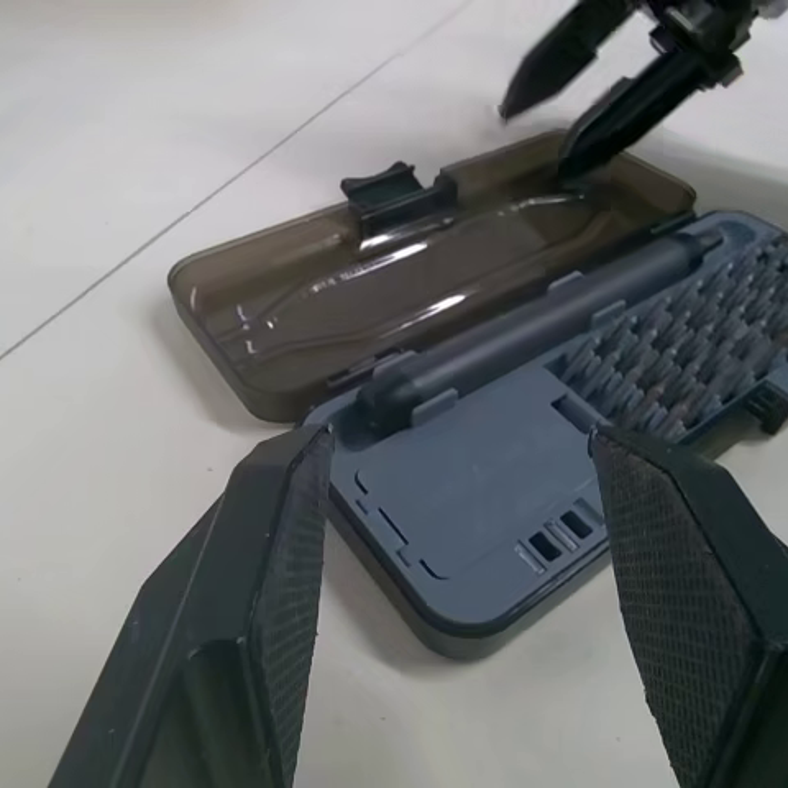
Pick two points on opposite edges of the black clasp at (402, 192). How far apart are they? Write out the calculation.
True size ≈ 4.6 cm
Endpoints: (352, 210), (450, 177)
Size in the image = sqrt((450 - 352)^2 + (210 - 177)^2) = 103 px
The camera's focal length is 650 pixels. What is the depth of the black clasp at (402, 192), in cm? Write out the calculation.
Depth = focal length * true size / size in the image = 650 * 4.6 / 103 = 29.0 cm
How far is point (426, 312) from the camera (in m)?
0.235
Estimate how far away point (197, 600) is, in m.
0.062
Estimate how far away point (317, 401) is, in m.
0.200
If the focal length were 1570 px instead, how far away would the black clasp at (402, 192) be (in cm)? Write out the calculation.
Depth = focal length * true size / size in the image = 1570 * 4.6 / 103 = 70.1 cm
